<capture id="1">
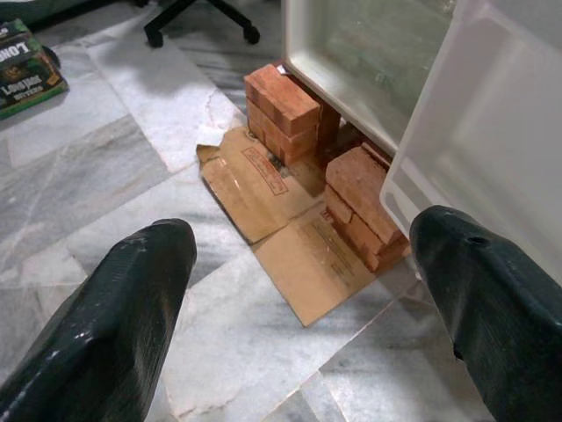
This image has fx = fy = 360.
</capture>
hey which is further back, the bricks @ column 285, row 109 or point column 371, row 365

Depth comparison of the bricks @ column 285, row 109 and point column 371, row 365: the farther is the bricks @ column 285, row 109.

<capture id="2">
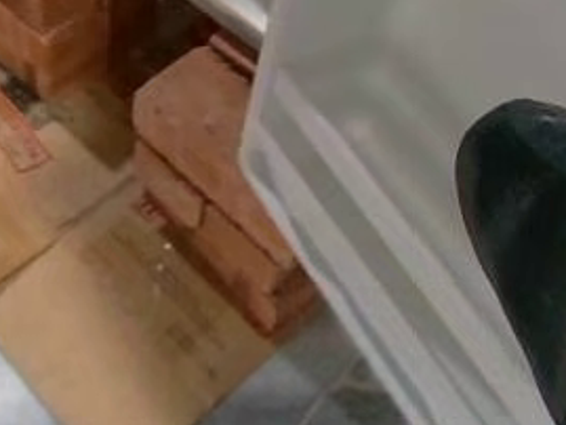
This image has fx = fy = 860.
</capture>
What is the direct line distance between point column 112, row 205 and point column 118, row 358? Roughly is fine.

A straight line from point column 112, row 205 to point column 118, row 358 would be 16 centimeters long.

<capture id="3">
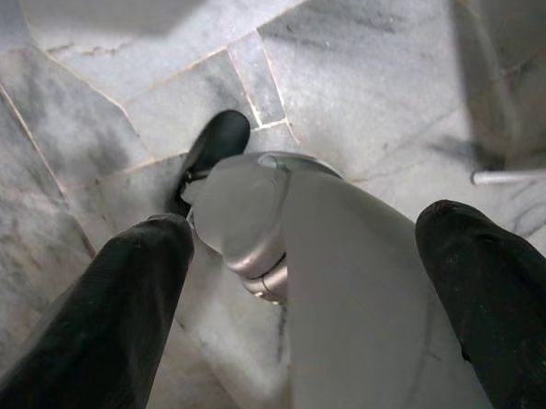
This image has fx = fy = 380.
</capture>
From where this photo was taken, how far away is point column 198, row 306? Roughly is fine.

The range from the camera to point column 198, row 306 is 62 centimeters.

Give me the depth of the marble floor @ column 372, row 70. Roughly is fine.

From where the picture was taken, the marble floor @ column 372, row 70 is about 57 centimeters away.

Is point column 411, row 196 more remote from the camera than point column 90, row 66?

yes

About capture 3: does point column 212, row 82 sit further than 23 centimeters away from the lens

yes

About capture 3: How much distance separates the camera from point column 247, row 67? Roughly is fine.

The camera sees point column 247, row 67 at a depth of 55 centimeters.

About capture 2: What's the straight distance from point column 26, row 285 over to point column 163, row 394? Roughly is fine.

Point column 26, row 285 and point column 163, row 394 sit about 17 centimeters from each other.

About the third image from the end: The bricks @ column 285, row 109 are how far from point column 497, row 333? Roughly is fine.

Taking depth into account, point column 497, row 333 and the bricks @ column 285, row 109 are 81 centimeters apart.

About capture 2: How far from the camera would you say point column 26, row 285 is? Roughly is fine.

The camera sees point column 26, row 285 at a depth of 83 centimeters.

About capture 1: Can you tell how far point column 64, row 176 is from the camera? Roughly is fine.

The image puts point column 64, row 176 at a depth of 98 centimeters.

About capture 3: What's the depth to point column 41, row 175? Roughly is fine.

The image puts point column 41, row 175 at a depth of 55 centimeters.

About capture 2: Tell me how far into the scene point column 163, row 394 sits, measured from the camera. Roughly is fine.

Looking through the camera, point column 163, row 394 is about 81 centimeters away.

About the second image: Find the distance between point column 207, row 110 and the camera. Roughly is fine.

Point column 207, row 110 has a depth from the camera of 75 centimeters.

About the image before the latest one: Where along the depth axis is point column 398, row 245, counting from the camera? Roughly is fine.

The depth at point column 398, row 245 is 49 centimeters.

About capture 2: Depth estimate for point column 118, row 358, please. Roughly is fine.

The estimated depth of point column 118, row 358 from the camera is 81 centimeters.

